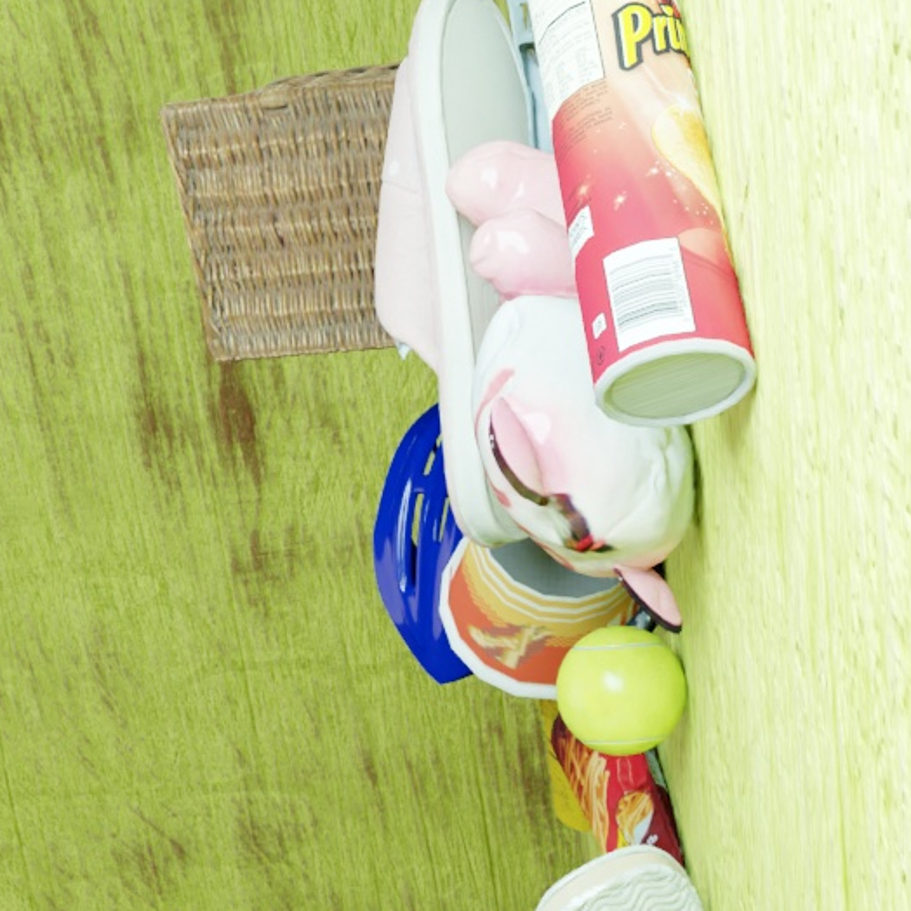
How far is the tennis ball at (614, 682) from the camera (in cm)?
80.4
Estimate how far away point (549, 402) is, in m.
0.634
